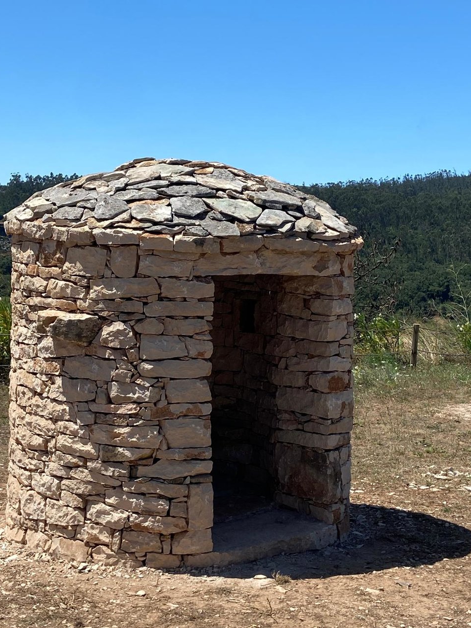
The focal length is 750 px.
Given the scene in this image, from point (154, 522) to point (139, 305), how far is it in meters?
1.57

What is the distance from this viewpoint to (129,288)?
5315mm

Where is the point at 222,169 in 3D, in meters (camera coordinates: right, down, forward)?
(-0.11, -1.20, 6.26)

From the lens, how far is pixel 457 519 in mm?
7081

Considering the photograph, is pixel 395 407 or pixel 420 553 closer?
pixel 420 553

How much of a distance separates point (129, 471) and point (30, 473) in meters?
1.00

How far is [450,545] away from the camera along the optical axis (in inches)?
254

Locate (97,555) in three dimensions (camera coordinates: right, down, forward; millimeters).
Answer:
(-1016, 1775, 5503)

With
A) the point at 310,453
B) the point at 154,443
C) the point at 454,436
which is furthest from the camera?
the point at 454,436

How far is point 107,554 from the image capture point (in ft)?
18.0

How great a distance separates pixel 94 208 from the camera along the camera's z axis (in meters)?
5.61

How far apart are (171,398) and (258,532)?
1.56 metres

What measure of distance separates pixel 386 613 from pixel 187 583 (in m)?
1.38

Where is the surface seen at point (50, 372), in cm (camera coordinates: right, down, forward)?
(-140, 44, 565)

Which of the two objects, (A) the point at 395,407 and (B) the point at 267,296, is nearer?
(B) the point at 267,296

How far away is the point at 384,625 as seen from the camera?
192 inches

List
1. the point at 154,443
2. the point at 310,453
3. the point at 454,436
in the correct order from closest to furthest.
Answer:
the point at 154,443
the point at 310,453
the point at 454,436

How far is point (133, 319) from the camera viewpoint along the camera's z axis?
17.5 ft

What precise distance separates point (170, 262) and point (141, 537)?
200 centimetres

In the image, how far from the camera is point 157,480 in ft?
17.7

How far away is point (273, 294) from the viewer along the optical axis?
7028mm

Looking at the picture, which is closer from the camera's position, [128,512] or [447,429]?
[128,512]

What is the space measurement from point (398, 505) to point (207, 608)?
310 cm
